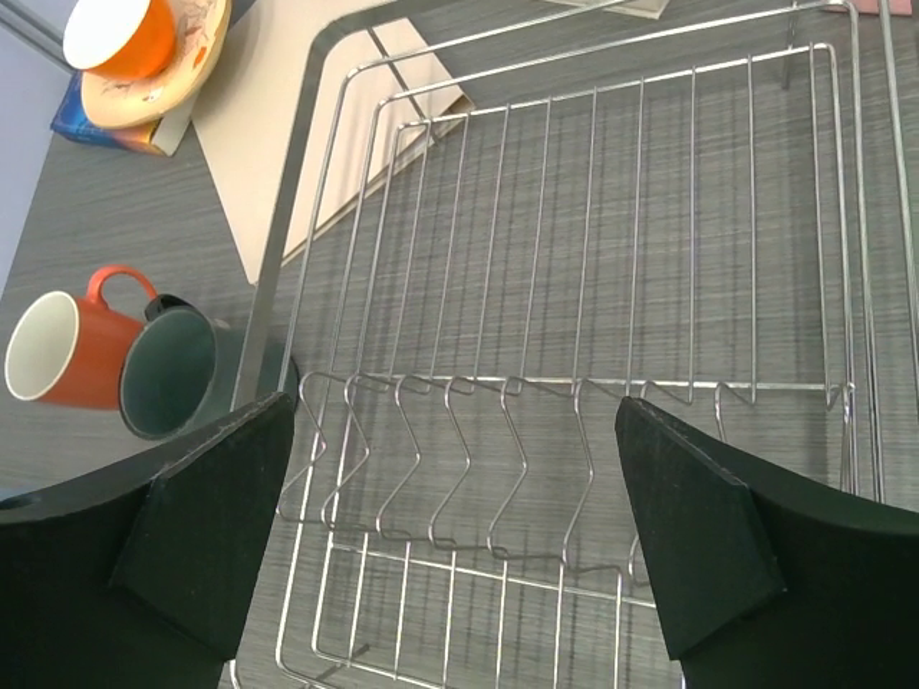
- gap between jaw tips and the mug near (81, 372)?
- 36.1cm
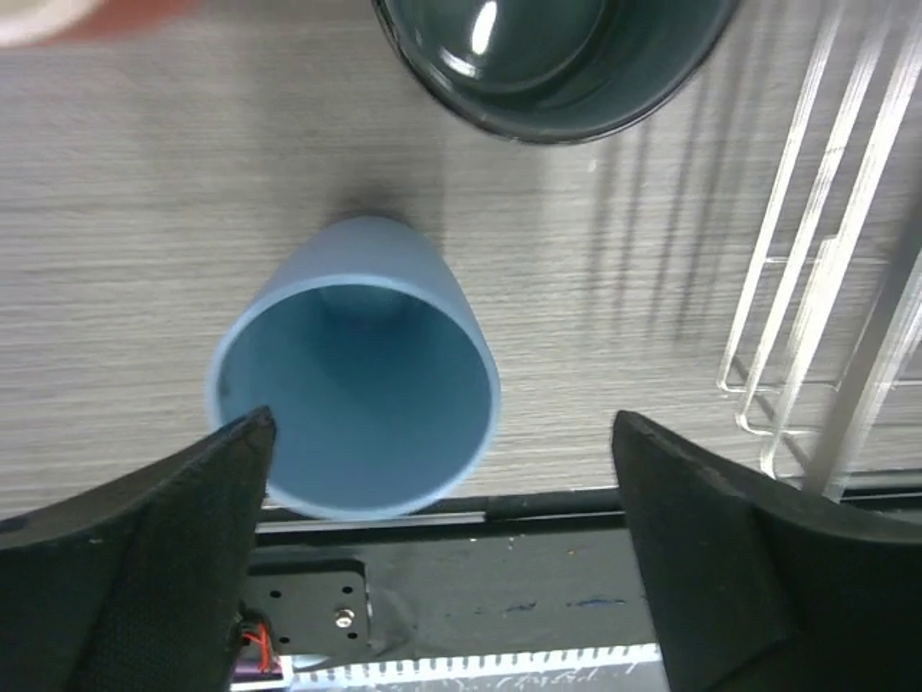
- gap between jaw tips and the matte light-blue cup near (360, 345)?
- 10.2cm
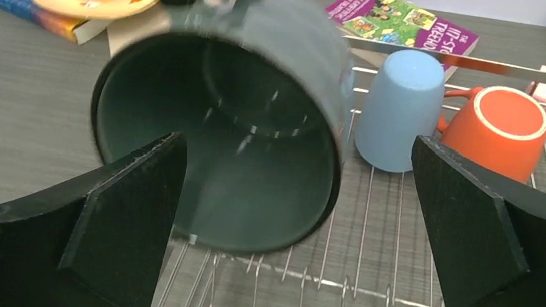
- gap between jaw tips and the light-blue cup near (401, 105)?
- 20.5cm
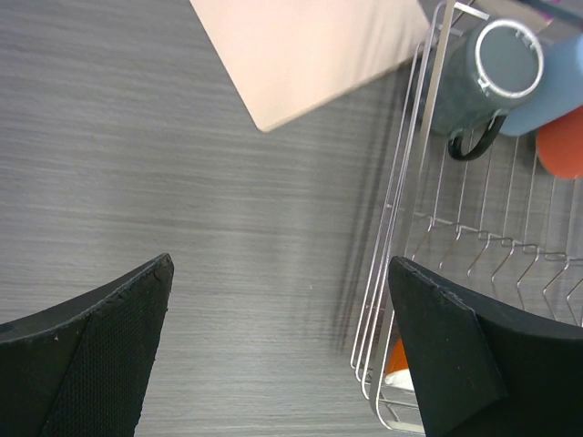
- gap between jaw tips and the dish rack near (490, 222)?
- 37.3cm
